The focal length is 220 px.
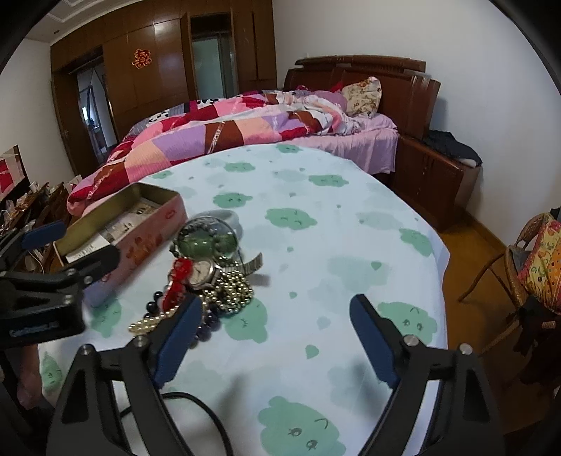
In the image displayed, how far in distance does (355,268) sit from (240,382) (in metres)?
0.158

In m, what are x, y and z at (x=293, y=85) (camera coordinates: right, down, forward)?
(0.244, -1.903, 2.153)

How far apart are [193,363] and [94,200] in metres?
0.971

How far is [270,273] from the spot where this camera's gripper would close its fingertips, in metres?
0.095

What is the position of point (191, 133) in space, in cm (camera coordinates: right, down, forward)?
(-37.7, -48.7, 85.2)

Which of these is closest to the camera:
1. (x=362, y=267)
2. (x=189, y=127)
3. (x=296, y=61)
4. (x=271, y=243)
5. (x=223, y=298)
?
(x=223, y=298)

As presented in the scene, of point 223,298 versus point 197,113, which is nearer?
point 223,298

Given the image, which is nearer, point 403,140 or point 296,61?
point 403,140

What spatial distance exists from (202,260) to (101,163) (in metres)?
4.486

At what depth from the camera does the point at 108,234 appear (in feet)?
0.930

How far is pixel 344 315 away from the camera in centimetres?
17.7

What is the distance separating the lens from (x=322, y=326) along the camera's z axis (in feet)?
0.565

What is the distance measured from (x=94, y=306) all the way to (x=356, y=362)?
28.4 centimetres

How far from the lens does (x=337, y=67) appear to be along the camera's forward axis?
60.24 inches

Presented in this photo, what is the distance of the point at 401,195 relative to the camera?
1.292 m

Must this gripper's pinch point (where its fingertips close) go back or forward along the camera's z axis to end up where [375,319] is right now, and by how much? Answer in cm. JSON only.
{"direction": "back", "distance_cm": 4.4}

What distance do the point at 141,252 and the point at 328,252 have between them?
9.12 inches

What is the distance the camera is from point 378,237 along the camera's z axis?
24.2 cm

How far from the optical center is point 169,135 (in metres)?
0.838

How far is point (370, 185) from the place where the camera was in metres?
0.337

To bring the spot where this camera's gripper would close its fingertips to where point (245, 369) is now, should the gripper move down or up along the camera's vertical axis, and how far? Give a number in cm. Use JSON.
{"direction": "down", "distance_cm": 6.6}

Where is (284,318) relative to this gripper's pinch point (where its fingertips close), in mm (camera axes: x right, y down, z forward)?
(9, 34, 53)

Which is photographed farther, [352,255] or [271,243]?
[271,243]

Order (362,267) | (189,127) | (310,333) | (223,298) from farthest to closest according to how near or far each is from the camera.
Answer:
(189,127), (362,267), (223,298), (310,333)

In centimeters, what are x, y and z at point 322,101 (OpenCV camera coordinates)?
(31.4, -89.9, 116.9)

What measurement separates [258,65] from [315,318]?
3.667 metres

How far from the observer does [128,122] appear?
227.1cm
